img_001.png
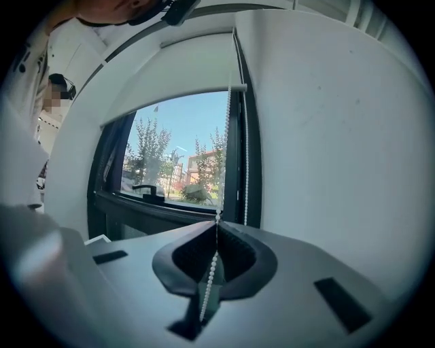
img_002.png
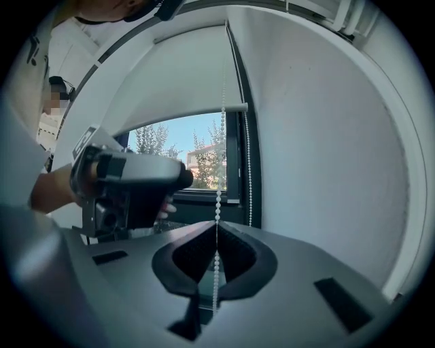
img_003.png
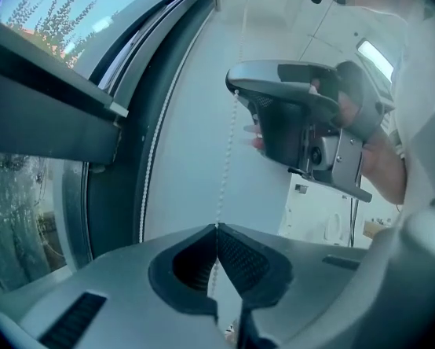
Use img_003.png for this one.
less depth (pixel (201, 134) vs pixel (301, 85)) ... pixel (301, 85)
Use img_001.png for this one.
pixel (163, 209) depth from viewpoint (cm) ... 28
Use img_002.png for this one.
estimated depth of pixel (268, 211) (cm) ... 19
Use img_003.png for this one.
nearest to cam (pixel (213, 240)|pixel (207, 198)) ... pixel (213, 240)
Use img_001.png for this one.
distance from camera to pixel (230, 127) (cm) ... 29
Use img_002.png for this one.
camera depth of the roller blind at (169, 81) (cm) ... 30
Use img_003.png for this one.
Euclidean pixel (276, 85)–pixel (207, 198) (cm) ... 17
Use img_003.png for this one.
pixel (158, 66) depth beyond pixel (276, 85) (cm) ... 7
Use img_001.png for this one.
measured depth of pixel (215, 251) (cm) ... 10
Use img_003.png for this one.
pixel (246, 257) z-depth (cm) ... 7
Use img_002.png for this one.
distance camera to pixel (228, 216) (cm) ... 27
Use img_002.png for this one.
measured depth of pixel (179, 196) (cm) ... 29
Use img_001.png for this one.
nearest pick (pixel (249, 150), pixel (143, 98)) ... pixel (249, 150)
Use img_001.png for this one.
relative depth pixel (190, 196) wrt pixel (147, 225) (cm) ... 10
